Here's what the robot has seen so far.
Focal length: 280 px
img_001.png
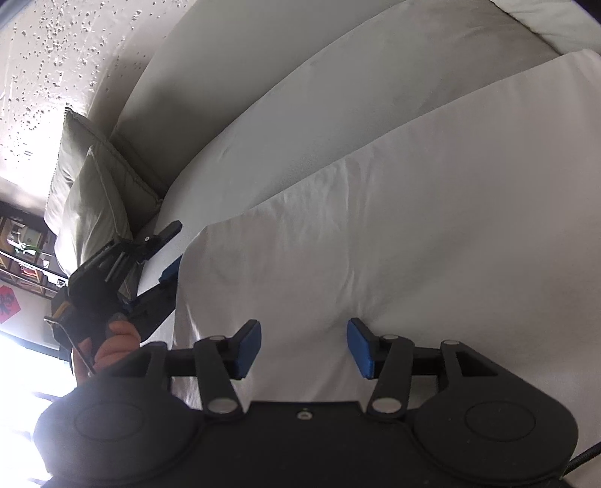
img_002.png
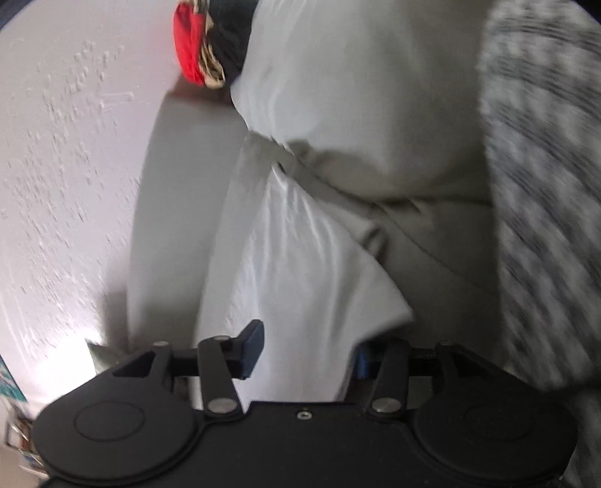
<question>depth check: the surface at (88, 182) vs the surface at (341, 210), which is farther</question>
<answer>surface at (88, 182)</answer>
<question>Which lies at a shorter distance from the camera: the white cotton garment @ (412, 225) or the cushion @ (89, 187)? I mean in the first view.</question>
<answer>white cotton garment</answer>
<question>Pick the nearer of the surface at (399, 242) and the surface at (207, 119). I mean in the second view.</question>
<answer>surface at (399, 242)</answer>
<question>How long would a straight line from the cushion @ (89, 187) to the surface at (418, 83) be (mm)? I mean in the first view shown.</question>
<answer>729</answer>
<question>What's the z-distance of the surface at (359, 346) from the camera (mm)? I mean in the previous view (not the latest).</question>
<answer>109</answer>
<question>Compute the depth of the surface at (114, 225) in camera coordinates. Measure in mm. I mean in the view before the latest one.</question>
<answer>569</answer>
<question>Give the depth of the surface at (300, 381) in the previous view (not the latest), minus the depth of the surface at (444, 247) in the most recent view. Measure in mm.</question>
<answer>26</answer>
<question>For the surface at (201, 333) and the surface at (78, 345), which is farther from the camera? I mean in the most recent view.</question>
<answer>surface at (78, 345)</answer>
